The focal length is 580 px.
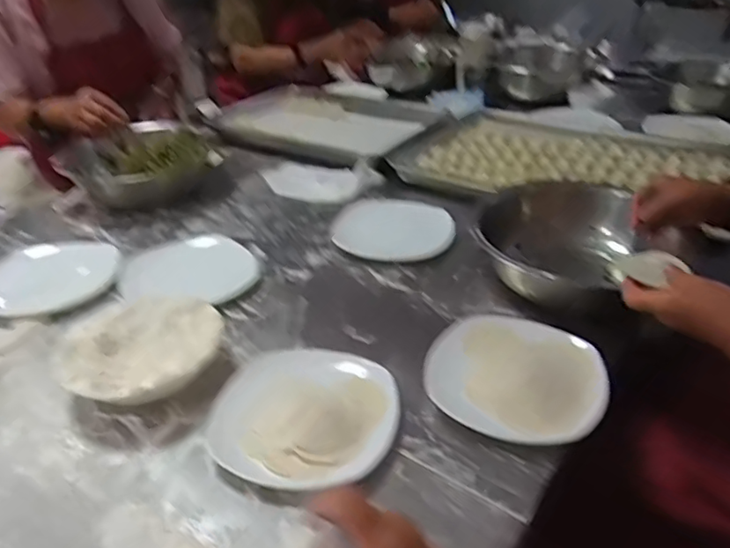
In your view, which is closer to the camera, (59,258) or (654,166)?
(59,258)

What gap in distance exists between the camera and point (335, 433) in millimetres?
562

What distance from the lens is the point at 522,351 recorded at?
0.64 metres

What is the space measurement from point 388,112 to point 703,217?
876 millimetres

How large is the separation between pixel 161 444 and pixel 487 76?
52.79 inches

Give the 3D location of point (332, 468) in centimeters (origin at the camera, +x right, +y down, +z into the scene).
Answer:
(-3.0, 18.0, 53.5)

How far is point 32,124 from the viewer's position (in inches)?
47.77

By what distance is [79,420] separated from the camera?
608mm

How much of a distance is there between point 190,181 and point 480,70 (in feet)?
2.97

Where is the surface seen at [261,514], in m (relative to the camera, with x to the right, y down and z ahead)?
(-0.090, 0.210, 0.505)

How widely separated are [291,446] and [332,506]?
18.3cm

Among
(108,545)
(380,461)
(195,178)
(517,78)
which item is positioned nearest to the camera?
(108,545)

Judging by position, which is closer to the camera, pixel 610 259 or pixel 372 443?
pixel 372 443

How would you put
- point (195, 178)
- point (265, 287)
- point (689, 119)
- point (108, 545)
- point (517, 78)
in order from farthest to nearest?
point (517, 78) > point (689, 119) > point (195, 178) > point (265, 287) > point (108, 545)

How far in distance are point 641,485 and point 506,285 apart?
0.29 m

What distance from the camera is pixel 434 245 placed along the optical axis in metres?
0.94

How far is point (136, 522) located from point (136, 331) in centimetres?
22.7

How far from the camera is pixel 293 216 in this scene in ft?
3.31

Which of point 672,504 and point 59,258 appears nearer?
point 672,504

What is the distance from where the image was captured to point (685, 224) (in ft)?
2.53

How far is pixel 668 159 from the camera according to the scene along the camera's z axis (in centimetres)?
114.6

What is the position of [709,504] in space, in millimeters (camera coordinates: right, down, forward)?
(352, 235, 592)

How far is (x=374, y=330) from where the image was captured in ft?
2.39
